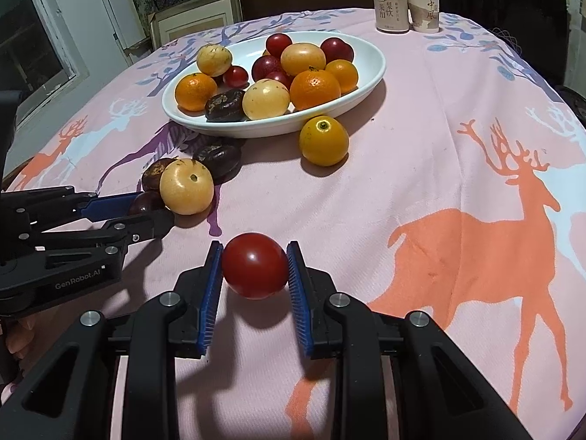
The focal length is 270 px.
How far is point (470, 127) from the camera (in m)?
0.16
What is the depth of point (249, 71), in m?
0.36
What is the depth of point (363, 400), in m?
0.04
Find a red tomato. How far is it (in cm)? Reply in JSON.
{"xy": [254, 264], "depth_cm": 10.4}
